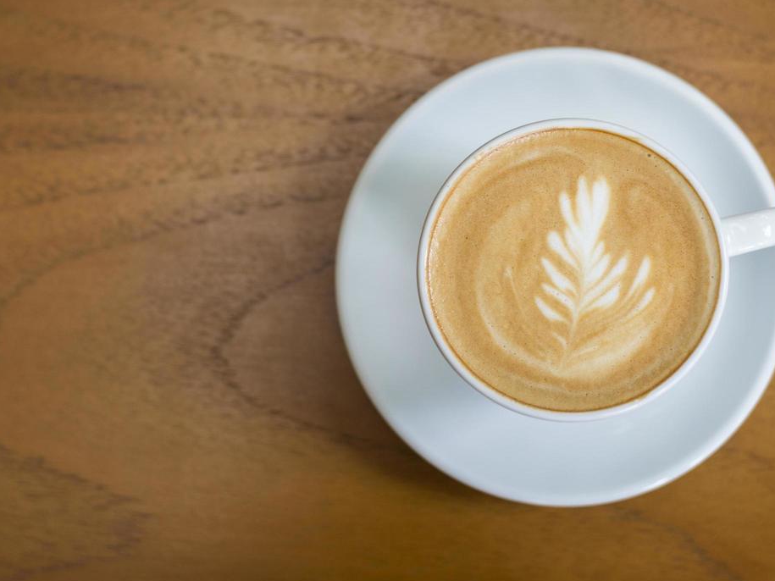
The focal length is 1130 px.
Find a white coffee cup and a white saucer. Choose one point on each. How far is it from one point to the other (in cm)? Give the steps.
White coffee cup: at (727, 239), depth ≈ 34.2 cm
White saucer: at (470, 414), depth ≈ 38.1 cm
Gap in the image plane ≈ 9.5 cm
Depth gap = 38.1 − 34.2 = 3.9 cm
Distance = √(gap in the image plane² + depth gap²) = √(9.5² + 3.9²) = 10.3 cm
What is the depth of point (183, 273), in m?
0.408
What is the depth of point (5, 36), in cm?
41.3
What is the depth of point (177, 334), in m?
0.408
